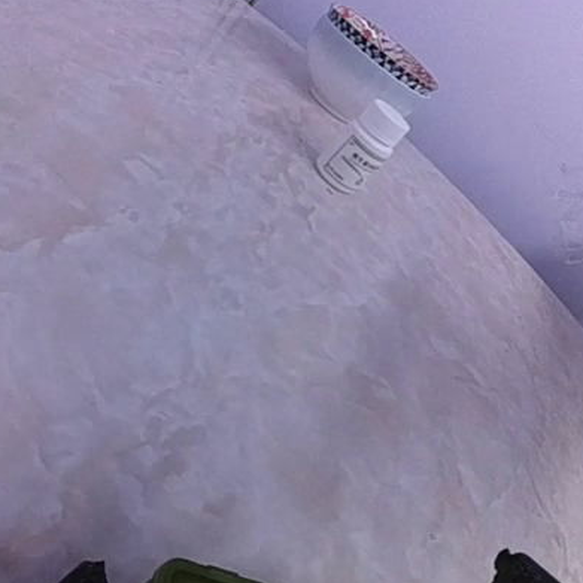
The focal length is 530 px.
The breadth of the small white bottle located at (379, 130) is about 29 millimeters.
